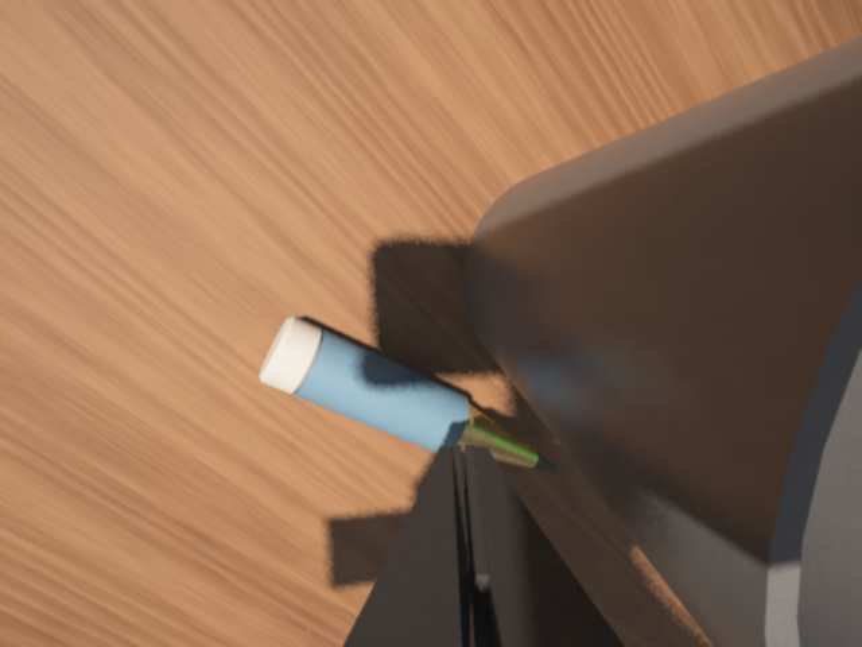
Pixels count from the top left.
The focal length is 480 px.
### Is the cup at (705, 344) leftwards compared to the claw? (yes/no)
no

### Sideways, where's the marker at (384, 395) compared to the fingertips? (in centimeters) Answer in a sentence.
The lateral offset of the marker at (384, 395) from the gripper fingertips is 1.9 cm left.

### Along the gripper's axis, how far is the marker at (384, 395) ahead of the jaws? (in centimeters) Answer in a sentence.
Ignoring sideways offset, the marker at (384, 395) is ahead of the fingertips along the approach axis by 1.8 cm.

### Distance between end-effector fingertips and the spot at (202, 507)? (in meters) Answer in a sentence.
The gap between the jaw tips and the spot at (202, 507) is about 0.076 m.

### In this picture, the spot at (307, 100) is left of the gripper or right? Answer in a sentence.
To reach the spot at (307, 100), the hand has to go left.

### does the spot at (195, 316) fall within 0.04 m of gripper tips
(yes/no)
no

